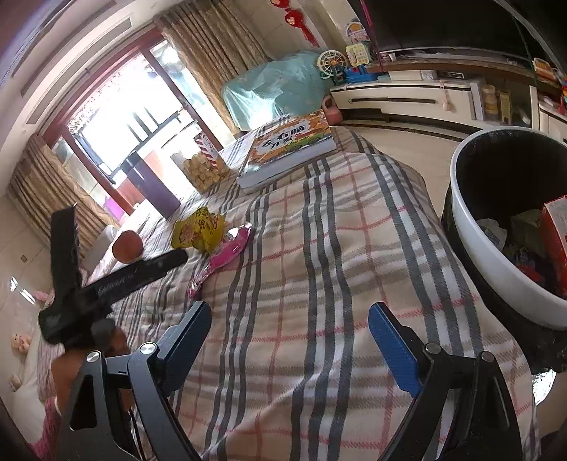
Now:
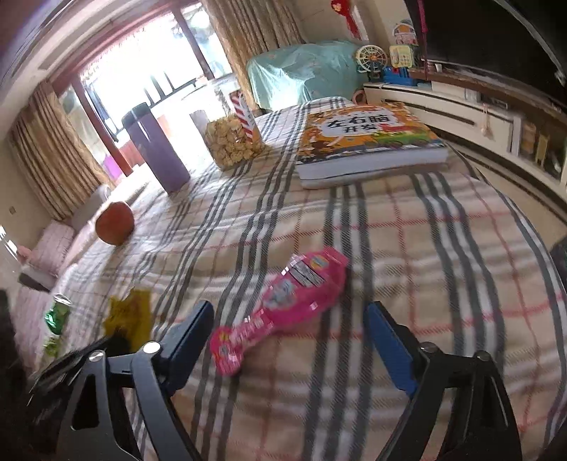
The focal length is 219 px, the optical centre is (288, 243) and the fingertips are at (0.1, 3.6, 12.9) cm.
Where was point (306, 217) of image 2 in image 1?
[239, 210]
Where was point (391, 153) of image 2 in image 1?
[292, 155]
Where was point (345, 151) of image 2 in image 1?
[265, 162]
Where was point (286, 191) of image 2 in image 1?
[235, 198]
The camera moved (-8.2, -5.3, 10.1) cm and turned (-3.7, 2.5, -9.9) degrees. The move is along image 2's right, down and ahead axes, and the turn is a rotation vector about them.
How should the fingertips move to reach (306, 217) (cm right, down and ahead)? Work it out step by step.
In image 1: (239, 210)
Lens distortion: small
Without the rotation = (239, 210) rotated by (3.7, -2.5, 9.9) degrees = (236, 186)
Parallax in x = 236 - 306 = -70 px
Pixels from centre = 236 - 288 = -52 px
Depth = (focal length × move right - pixels from centre × move ahead) / parallax = (219 × (-8.2) - (-52) × 10.1) / (-70) = (-1795.8 - (-525.2)) / (-70) = -1270.6 / (-70) = 18.2 cm
Right of the camera = (x - centre x) × depth / focal length = (306 - 288) × 18.2 / 219 = 1.5 cm
Down from the camera = (y - centre y) × depth / focal length = (217 - 243) × 18.2 / 219 = -2.2 cm
From the fingertips = (right, down, depth) - fingertips = (1.5, -2.2, 18.2) - (0.1, 3.6, 12.9) = (1.4, -5.8, 5.3) cm
Would the fingertips close on that exact spot? no
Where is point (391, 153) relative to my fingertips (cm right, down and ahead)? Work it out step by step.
In image 1: (292, 155)
Lens distortion: too large to triangulate
Estimated depth ≈ 18.0 cm
Right of the camera ≈ 9.8 cm
Down from the camera ≈ -8.7 cm
From the fingertips = (right, down, depth) - fingertips = (9.8, -8.7, 18.0) - (0.1, 3.6, 12.9) = (9.7, -12.3, 5.1) cm
Would the fingertips close on that exact spot? no
